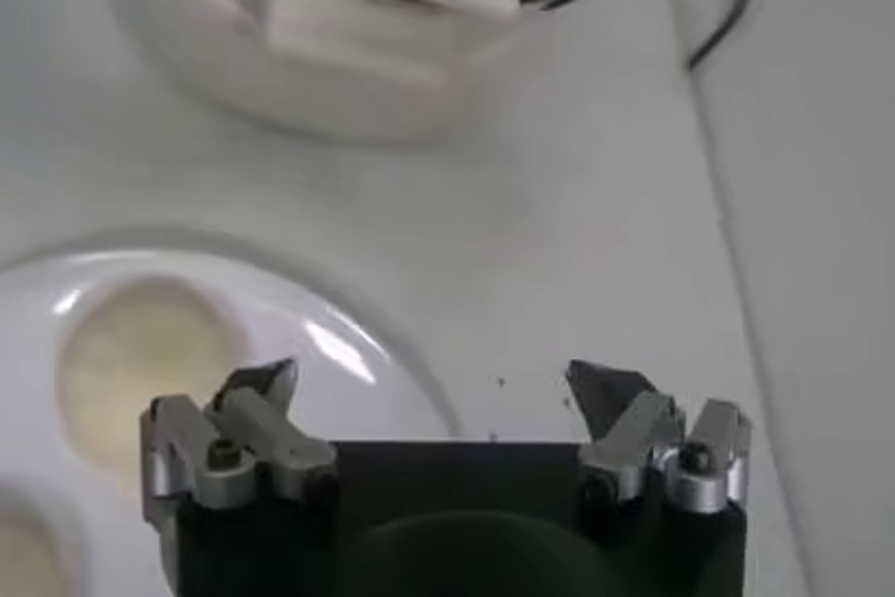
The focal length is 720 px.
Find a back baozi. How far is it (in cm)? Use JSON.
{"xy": [144, 369], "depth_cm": 34.4}
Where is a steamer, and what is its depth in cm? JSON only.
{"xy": [199, 3], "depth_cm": 37.9}
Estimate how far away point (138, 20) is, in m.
0.41
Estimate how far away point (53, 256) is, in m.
0.35
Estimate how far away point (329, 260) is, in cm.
39.4
